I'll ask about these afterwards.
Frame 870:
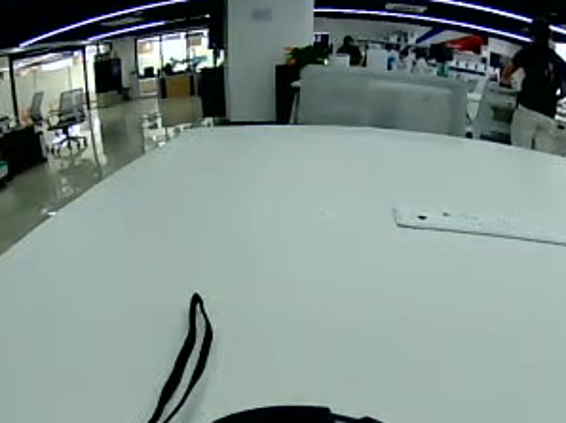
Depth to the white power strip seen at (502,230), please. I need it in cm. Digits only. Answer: 40.2
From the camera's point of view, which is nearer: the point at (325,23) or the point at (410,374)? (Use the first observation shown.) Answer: point at (410,374)
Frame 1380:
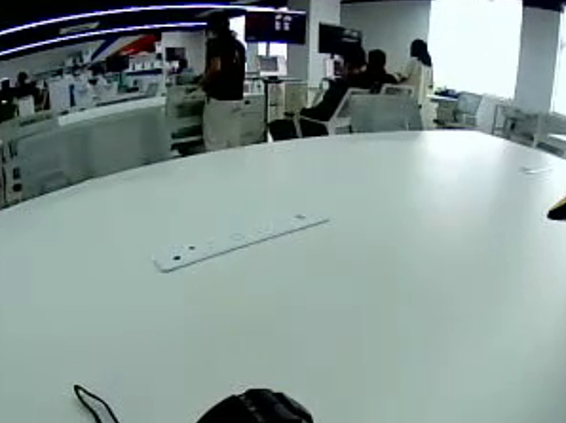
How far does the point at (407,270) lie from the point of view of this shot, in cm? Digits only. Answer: 52.8
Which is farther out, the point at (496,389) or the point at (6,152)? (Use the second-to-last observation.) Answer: point at (6,152)
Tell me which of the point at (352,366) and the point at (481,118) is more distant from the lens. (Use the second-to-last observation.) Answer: point at (481,118)
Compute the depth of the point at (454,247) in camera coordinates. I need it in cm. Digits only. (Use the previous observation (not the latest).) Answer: 36.5
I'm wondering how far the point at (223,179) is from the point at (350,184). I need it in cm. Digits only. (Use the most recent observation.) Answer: 29.0
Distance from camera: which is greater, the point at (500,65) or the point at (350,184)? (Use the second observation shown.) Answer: point at (500,65)
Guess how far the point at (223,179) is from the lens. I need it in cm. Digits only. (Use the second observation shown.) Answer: 93.2
